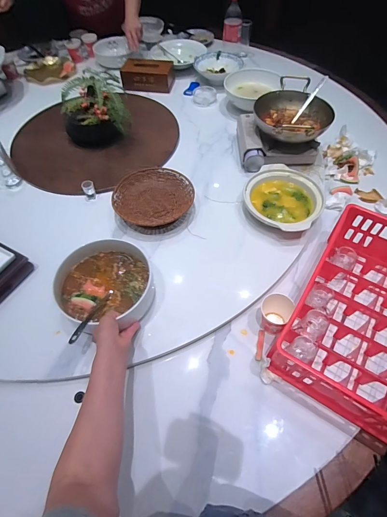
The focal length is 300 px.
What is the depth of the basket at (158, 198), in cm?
92.4
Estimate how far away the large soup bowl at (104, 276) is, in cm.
73.6
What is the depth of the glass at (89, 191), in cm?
95.5
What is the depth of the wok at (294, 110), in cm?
99.6
